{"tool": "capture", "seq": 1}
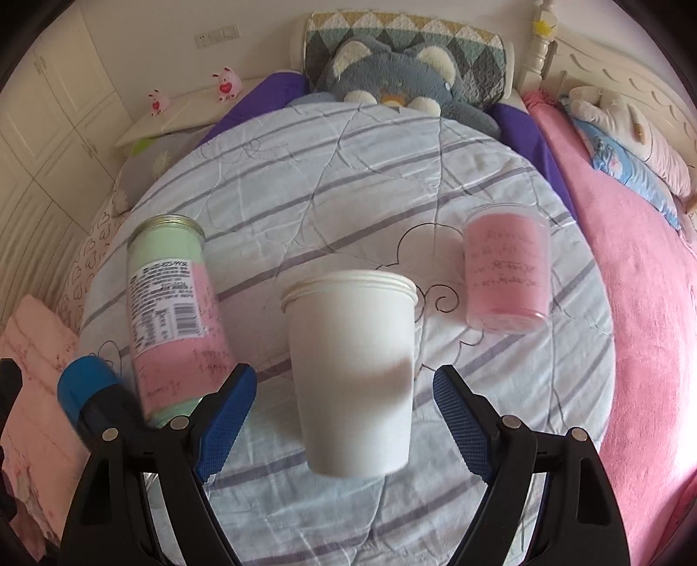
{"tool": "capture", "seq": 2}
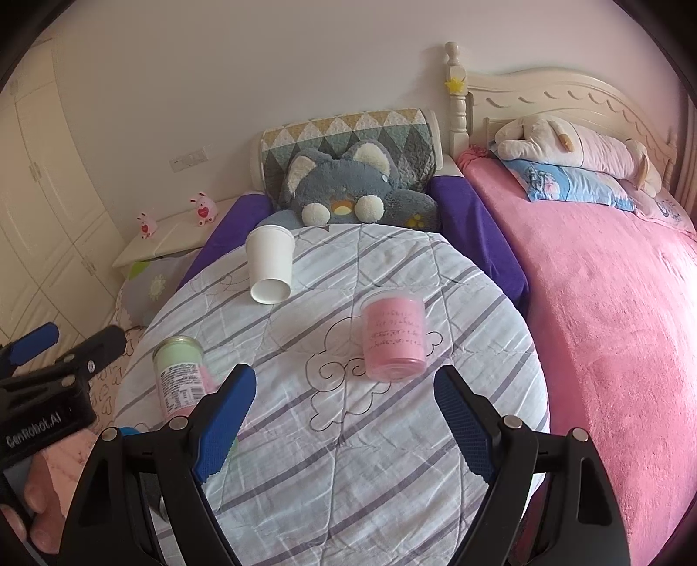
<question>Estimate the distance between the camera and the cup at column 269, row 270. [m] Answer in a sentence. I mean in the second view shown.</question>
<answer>The cup at column 269, row 270 sits 0.323 m from the camera.</answer>
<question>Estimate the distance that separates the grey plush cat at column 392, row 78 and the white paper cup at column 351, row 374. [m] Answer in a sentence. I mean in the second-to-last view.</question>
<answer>The segment joining the grey plush cat at column 392, row 78 and the white paper cup at column 351, row 374 has a length of 0.784 m.</answer>
